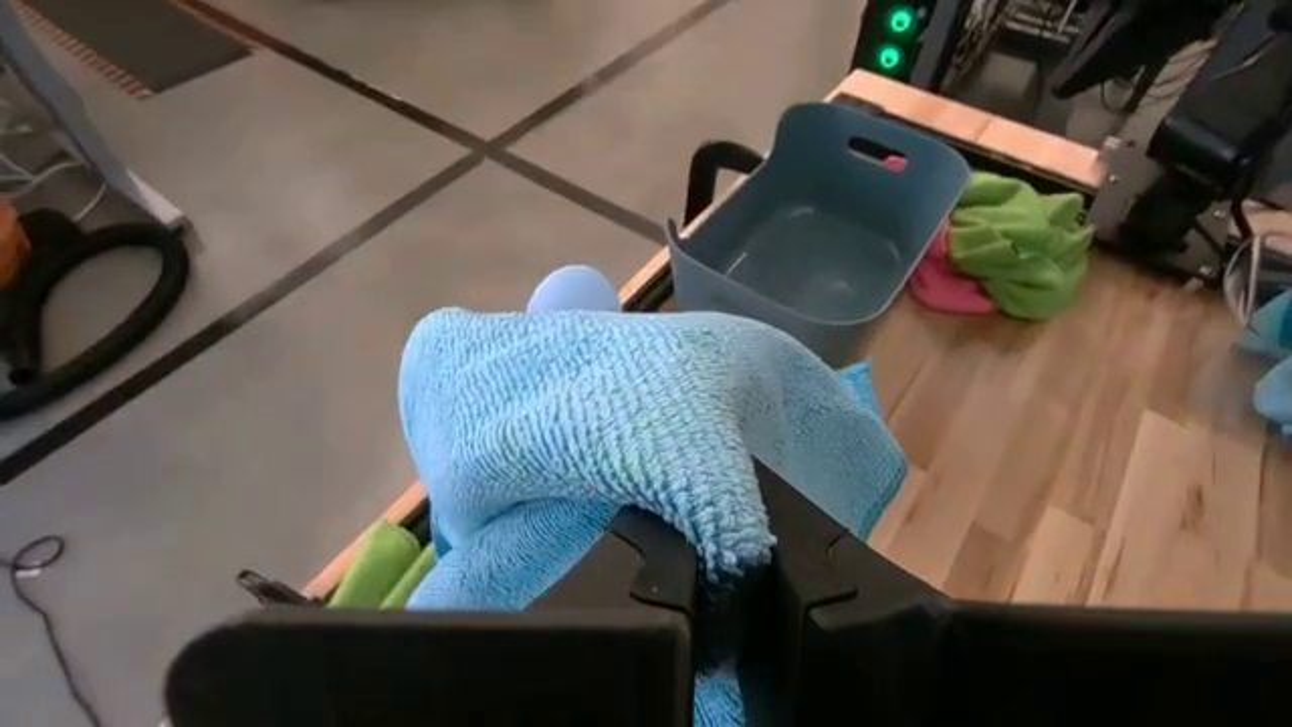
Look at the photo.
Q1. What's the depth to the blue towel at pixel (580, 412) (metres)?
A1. approximately 0.095 m

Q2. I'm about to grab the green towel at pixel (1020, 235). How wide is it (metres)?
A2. approximately 0.135 m

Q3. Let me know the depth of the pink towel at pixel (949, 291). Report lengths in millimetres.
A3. approximately 634 mm

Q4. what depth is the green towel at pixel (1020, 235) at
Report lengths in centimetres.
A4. approximately 61.9 cm

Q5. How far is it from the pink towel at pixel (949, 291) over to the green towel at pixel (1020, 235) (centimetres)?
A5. approximately 8.2 cm

